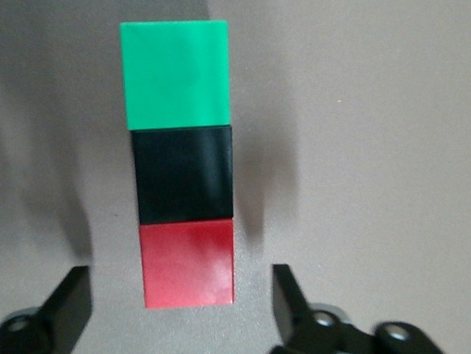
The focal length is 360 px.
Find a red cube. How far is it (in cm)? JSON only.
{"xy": [187, 262], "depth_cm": 12.8}
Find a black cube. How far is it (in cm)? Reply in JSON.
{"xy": [184, 174], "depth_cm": 12.0}
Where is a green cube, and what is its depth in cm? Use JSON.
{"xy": [175, 75], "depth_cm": 11.2}
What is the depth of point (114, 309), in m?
0.17
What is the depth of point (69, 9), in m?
0.14
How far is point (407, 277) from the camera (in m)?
0.19
